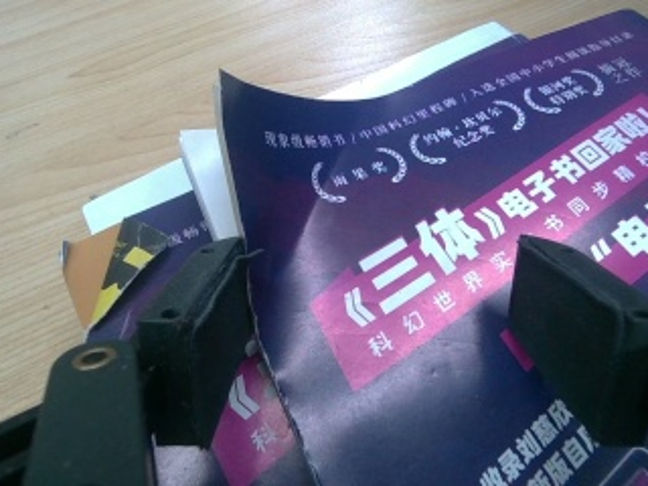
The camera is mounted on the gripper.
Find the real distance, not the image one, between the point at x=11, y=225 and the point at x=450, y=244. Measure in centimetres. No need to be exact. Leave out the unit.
16
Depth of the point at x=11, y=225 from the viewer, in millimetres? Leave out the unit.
168
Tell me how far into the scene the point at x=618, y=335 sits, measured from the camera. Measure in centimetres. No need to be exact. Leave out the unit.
6
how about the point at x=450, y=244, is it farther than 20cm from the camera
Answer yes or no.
No.
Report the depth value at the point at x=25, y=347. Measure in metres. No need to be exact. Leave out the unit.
0.14
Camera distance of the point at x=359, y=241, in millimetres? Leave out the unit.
102
